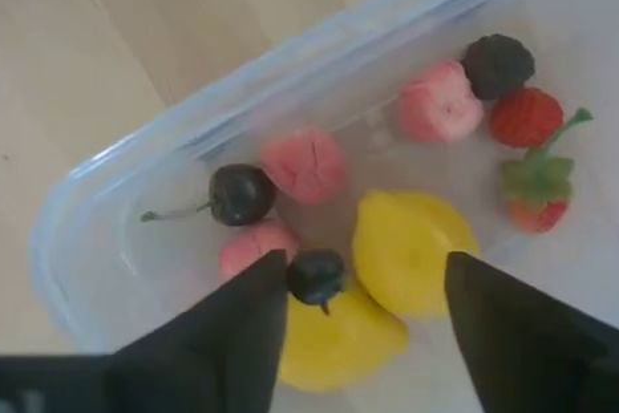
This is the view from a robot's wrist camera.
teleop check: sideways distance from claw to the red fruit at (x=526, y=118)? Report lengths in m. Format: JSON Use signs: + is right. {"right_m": 0.063}
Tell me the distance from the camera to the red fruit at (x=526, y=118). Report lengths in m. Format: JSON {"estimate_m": 0.156}
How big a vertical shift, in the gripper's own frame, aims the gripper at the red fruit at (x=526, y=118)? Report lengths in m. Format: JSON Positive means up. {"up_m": 0.033}
